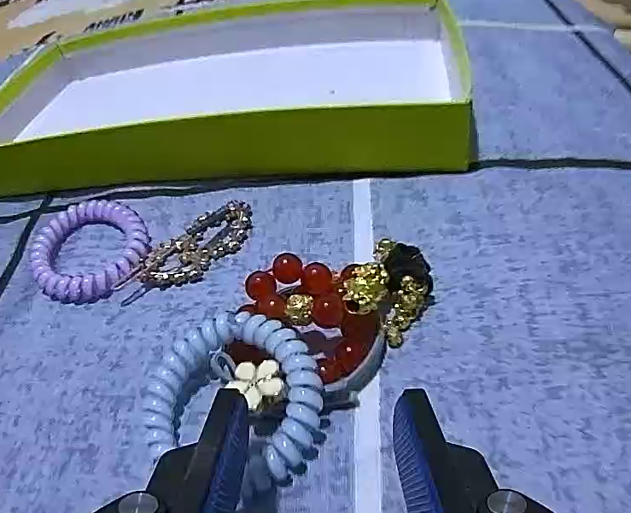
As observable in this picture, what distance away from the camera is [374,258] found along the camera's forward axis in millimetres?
179

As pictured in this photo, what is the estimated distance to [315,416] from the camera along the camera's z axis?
0.427ft

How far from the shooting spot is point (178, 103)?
292 mm

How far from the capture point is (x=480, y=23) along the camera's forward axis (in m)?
0.329

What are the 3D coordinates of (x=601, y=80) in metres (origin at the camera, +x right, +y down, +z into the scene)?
(0.164, -0.103, 0.259)

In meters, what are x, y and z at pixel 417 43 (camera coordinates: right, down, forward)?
(0.064, -0.136, 0.311)

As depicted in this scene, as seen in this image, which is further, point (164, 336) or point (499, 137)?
point (499, 137)

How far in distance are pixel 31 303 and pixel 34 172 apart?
0.266 ft

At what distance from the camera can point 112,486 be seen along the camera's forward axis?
13.1 centimetres

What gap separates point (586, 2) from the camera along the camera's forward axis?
0.548 m

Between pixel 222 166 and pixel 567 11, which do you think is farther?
pixel 567 11

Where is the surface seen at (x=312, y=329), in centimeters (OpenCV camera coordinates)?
(-0.1, 2.1, 15.0)

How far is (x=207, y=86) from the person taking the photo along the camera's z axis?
302 mm

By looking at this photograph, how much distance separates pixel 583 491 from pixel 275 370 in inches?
3.51

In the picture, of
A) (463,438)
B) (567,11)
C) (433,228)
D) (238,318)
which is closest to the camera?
(463,438)

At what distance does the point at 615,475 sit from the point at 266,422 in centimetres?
9.8

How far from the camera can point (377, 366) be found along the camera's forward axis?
0.150 meters

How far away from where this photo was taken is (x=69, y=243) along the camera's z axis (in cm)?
21.0

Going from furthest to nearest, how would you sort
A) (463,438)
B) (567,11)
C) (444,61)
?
(567,11) > (444,61) > (463,438)

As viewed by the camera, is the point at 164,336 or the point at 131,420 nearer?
the point at 131,420

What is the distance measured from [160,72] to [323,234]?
8.29 inches

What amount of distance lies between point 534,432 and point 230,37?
302 mm

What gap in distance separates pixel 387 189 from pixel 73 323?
13.2 cm
